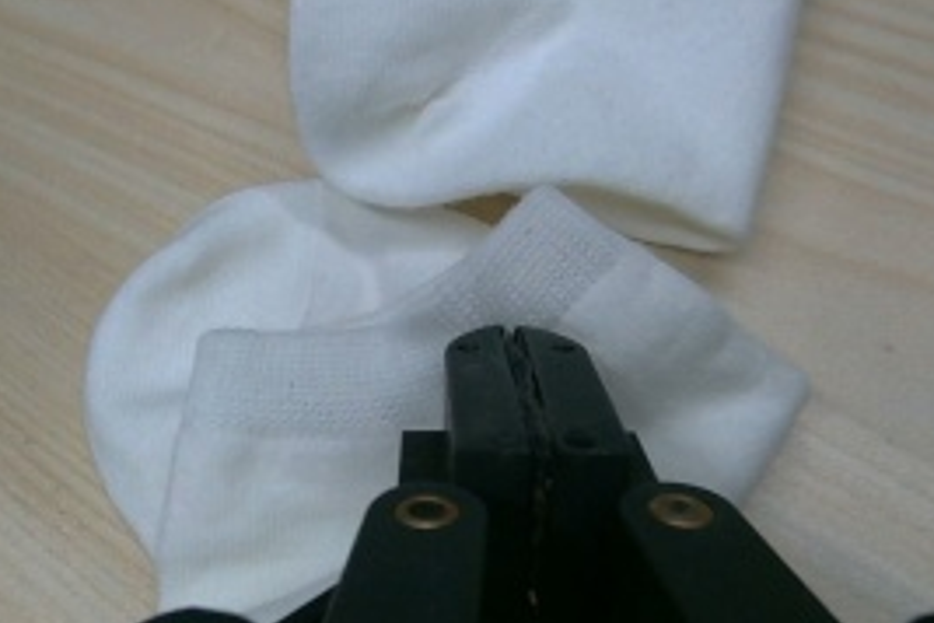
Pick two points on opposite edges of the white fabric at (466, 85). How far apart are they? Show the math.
True size ≈ 8.1 cm
Edges: (292, 85), (781, 85)
Size in pixels = 781 - 292 = 489 px
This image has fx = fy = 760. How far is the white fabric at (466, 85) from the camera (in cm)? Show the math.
Depth = focal length · true size / size in pixels = 760 · 8.1 / 489 = 12.6 cm
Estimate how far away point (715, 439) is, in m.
0.091
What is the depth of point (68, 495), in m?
0.127
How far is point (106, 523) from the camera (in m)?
0.125
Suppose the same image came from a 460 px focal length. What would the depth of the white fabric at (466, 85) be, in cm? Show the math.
Depth = focal length · true size / size in pixels = 460 · 8.1 / 489 = 7.6 cm
